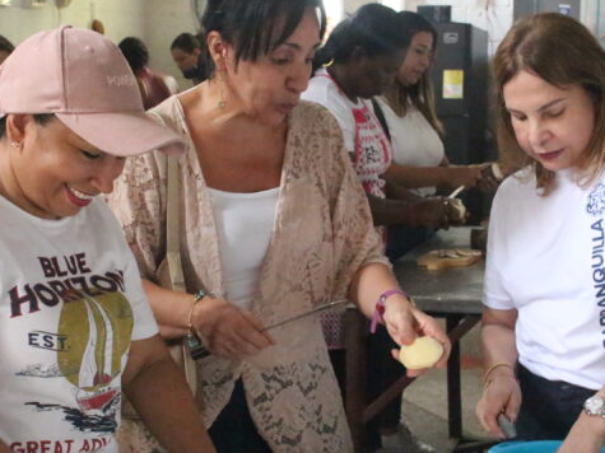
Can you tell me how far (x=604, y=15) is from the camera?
18.3ft

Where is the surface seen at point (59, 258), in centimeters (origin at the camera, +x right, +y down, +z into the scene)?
(-34, 4, 129)

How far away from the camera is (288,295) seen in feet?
5.94

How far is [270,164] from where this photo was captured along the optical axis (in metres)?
1.85

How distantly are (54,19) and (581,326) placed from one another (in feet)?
18.3

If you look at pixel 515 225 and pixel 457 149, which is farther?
pixel 457 149

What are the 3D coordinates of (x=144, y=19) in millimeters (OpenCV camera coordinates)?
(-1321, -1730, 7884)

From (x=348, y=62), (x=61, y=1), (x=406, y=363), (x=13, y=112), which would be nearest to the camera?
(x=13, y=112)

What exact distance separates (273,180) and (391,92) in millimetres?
2134

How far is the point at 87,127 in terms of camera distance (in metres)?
1.22

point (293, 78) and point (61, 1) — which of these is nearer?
point (293, 78)

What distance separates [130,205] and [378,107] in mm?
2085

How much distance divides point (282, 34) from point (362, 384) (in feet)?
5.36

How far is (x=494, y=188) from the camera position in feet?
12.7

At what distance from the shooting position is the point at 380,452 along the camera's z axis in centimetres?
391

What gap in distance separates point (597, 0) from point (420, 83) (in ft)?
6.95

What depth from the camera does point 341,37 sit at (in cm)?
323

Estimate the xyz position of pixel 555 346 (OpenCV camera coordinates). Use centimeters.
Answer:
(47, 22, 179)

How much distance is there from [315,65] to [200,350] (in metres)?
1.74

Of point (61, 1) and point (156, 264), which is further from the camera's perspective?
point (61, 1)

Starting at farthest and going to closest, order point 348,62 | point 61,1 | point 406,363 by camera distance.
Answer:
point 61,1, point 348,62, point 406,363

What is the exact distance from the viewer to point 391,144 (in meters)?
3.71

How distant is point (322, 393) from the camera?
187cm
